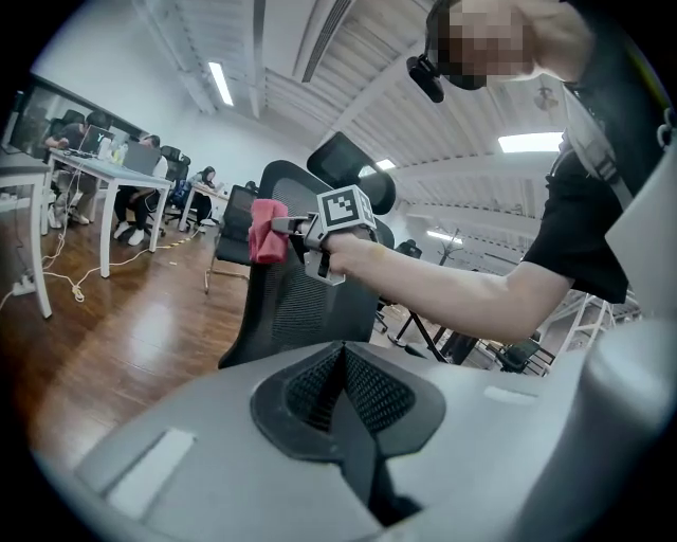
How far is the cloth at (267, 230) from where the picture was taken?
1.0ft

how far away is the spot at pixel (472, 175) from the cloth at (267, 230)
9.3ft

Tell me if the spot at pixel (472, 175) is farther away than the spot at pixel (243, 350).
yes

